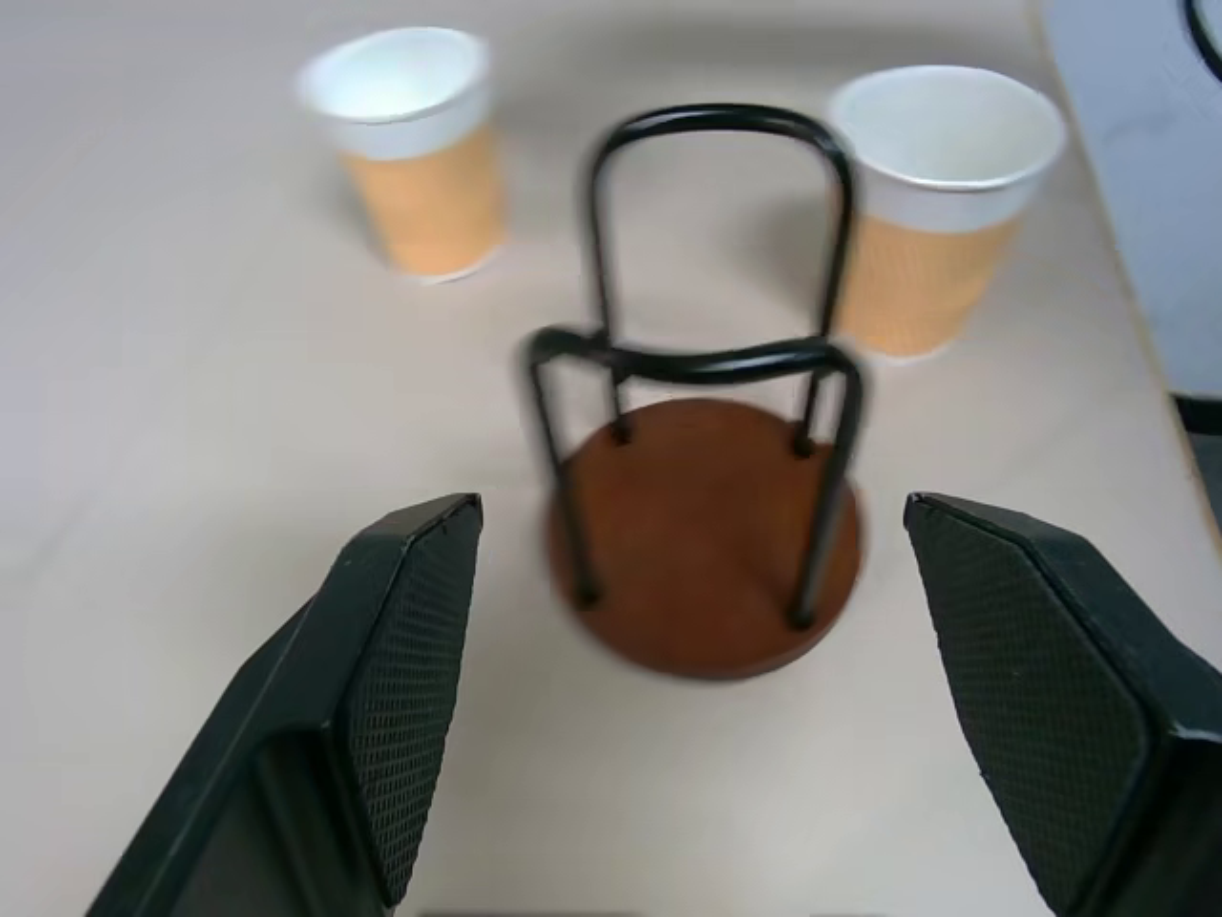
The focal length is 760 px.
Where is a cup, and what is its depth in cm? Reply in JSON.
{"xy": [951, 144], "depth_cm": 26.5}
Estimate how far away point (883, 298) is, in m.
0.269
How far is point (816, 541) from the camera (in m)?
0.186
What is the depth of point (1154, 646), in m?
0.063
